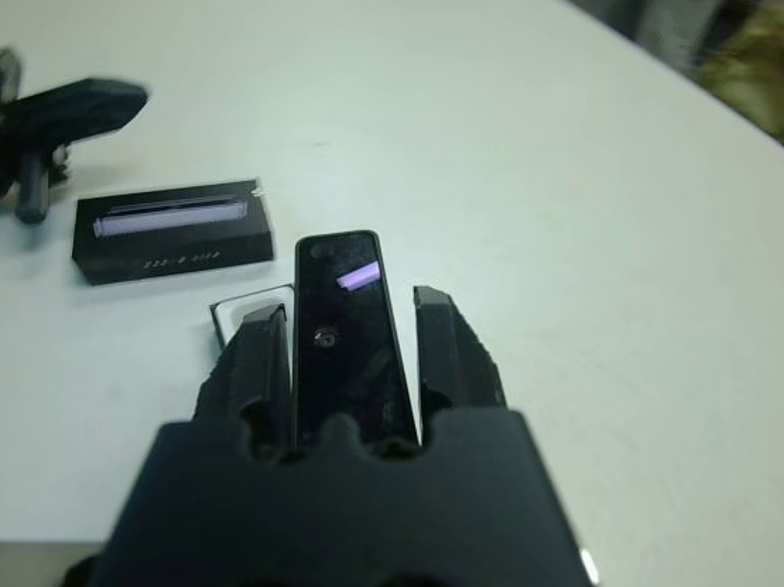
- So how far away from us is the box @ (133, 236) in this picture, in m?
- approximately 0.231 m
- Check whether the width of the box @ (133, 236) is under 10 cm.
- yes
